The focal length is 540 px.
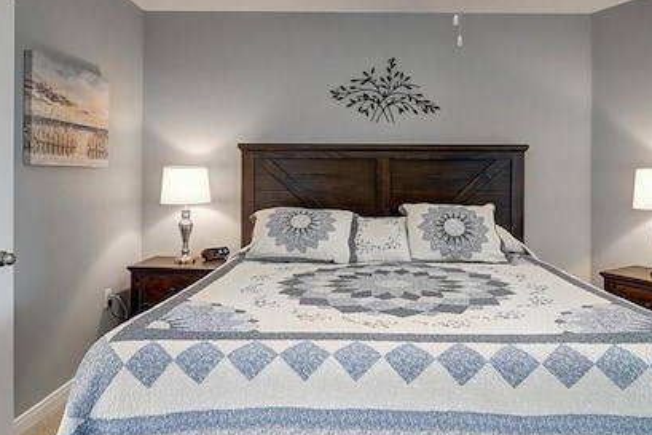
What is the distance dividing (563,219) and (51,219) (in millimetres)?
3463

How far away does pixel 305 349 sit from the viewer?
1.76m

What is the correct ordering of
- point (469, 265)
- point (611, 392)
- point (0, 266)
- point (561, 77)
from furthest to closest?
point (561, 77) > point (469, 265) > point (0, 266) > point (611, 392)

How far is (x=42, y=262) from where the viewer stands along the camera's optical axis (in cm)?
306

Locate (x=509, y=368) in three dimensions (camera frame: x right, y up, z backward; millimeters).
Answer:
(572, -468, -1686)

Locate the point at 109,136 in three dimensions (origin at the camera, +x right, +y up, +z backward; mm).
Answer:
(-1434, 548, -3691)

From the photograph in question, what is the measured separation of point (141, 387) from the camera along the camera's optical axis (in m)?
1.75

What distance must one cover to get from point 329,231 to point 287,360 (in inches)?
65.5

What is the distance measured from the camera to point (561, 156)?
158 inches

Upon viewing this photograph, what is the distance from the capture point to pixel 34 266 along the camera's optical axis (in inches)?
118

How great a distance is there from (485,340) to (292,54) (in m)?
2.94

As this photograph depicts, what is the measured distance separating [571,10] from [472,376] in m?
3.28

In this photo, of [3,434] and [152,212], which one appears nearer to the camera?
[3,434]

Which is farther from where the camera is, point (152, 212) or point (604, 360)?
point (152, 212)

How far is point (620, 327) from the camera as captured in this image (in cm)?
183

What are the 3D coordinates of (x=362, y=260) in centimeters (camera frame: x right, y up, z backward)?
(23, -25, -329)

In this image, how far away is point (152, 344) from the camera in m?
1.80

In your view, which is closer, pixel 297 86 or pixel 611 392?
pixel 611 392

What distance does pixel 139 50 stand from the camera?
411 cm

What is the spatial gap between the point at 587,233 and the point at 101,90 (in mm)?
3602

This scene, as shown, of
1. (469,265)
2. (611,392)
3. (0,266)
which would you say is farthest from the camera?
(469,265)

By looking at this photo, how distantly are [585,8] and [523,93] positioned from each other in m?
0.76

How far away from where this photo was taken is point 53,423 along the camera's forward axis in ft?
10.1
